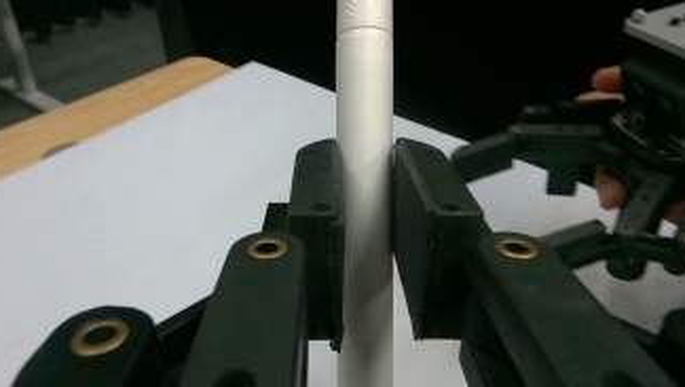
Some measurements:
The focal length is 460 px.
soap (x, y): not in frame
